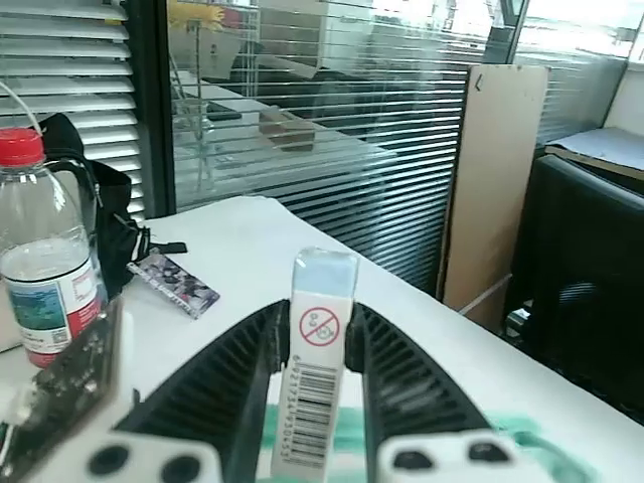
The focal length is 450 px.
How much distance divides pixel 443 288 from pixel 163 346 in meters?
0.823

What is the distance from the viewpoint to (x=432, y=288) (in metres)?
1.196

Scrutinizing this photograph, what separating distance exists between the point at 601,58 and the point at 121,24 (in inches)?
52.79

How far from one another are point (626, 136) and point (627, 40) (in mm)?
298

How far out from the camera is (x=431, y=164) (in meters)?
1.089

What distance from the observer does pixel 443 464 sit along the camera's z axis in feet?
0.241

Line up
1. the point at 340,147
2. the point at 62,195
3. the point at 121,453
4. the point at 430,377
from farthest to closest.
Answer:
the point at 340,147, the point at 62,195, the point at 430,377, the point at 121,453

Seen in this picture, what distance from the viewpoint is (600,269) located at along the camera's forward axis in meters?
0.526

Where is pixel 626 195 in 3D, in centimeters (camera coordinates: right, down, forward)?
(29.6, -4.6, 45.6)

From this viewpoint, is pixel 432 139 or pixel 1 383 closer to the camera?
pixel 1 383

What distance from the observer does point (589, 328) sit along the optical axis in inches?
23.04

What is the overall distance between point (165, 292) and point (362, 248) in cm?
60.8

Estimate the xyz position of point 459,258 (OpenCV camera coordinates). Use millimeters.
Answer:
(320, 41, 1134)

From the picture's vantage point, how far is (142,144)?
645mm

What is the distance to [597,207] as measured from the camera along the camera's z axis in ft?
1.582

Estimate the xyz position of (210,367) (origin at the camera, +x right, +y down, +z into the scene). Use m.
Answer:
(-0.027, 0.028, 0.101)

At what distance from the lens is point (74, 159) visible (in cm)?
41.4

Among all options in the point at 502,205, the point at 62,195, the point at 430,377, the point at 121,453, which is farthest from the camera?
the point at 502,205

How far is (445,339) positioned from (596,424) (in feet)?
0.532

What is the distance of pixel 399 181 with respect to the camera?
3.432 ft

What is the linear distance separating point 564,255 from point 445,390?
21.33 inches

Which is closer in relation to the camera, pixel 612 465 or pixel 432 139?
pixel 612 465

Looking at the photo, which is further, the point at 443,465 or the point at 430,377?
the point at 430,377
